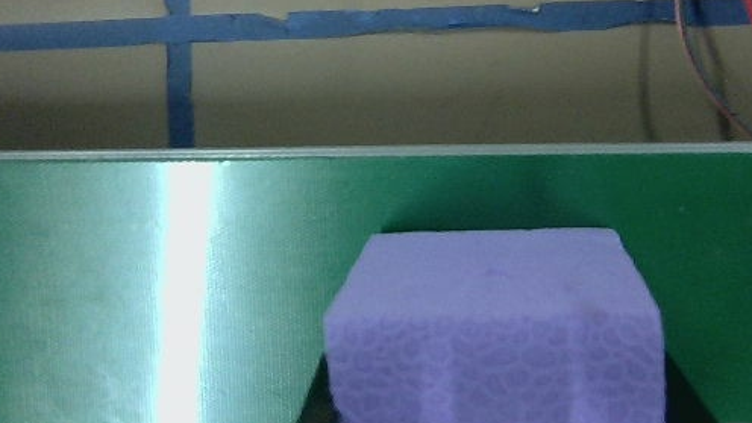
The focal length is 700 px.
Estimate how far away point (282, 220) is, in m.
0.18
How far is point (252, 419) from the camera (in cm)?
18.7
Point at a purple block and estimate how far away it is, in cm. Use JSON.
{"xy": [493, 366], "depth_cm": 12.7}
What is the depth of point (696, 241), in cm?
17.2
